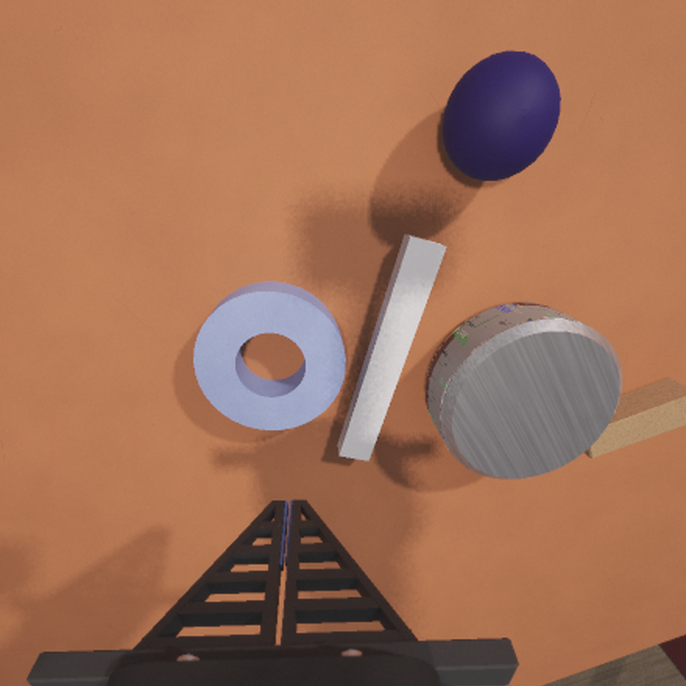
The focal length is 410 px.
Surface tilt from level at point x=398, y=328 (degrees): 0
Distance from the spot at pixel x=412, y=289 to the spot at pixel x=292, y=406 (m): 0.078
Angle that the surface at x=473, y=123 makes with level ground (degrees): 47
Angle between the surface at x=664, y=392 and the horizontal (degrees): 90
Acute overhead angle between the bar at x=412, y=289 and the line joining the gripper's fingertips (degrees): 74
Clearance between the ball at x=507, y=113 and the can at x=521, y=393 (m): 0.056
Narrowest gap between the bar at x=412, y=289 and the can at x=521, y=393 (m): 0.016
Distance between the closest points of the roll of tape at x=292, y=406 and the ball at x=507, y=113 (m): 0.076
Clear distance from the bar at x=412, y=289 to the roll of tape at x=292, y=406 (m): 0.011
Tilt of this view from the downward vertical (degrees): 21
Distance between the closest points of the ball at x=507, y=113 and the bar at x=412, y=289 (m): 0.028
